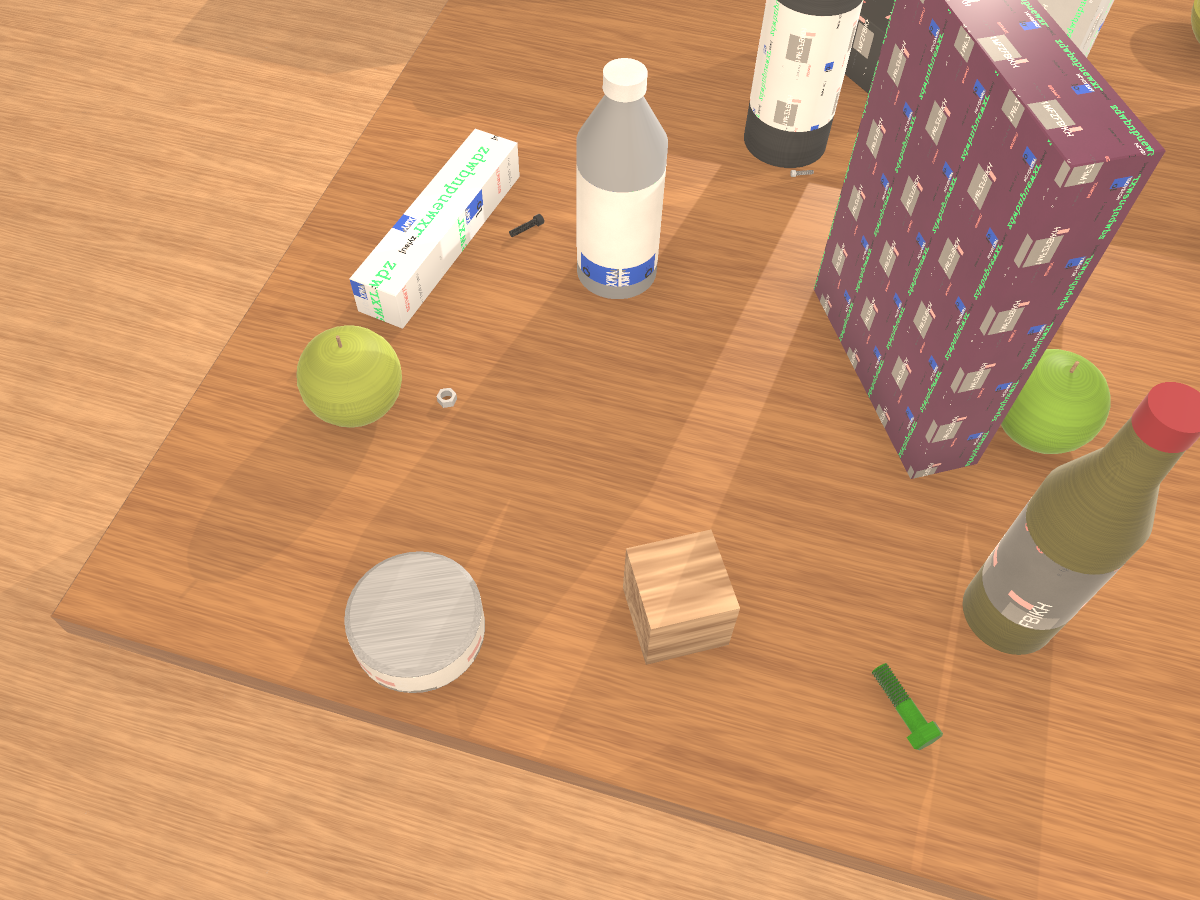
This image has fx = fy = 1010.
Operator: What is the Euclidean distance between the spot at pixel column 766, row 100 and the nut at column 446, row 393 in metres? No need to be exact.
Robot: 0.38
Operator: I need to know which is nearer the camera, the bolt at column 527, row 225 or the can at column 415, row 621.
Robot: can
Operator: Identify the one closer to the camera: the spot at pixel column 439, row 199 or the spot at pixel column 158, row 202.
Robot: spot at pixel column 439, row 199
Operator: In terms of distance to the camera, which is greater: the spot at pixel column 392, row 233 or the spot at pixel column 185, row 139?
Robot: spot at pixel column 185, row 139
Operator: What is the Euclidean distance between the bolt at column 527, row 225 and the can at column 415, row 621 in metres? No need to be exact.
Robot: 0.38
